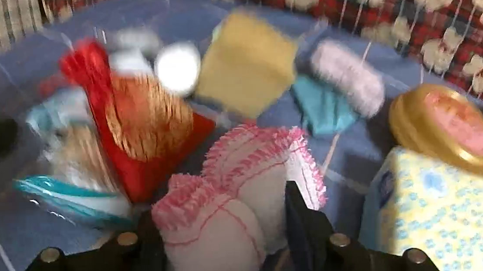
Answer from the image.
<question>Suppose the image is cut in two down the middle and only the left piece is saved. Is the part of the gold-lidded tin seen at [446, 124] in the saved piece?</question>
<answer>No</answer>
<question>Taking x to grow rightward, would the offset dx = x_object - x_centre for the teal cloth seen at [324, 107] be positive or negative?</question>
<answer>Positive</answer>
